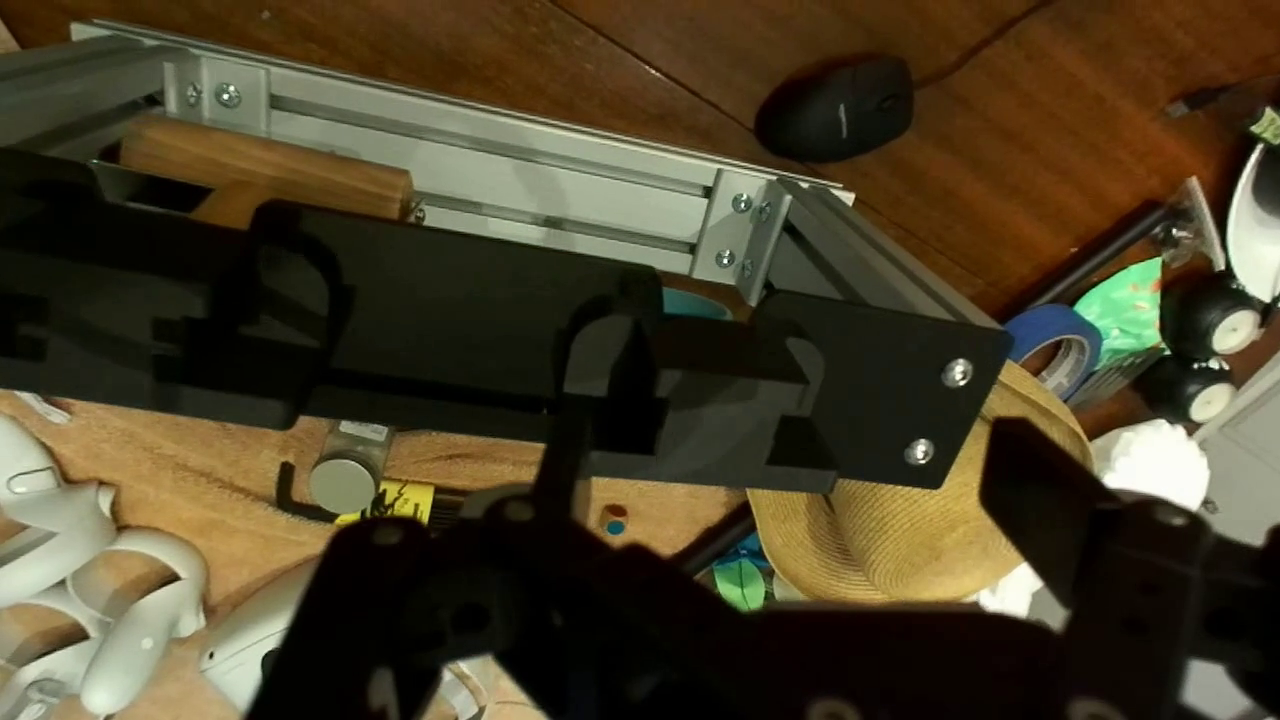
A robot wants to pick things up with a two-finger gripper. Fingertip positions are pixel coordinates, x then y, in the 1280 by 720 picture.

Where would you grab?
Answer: [[784, 79], [877, 154]]

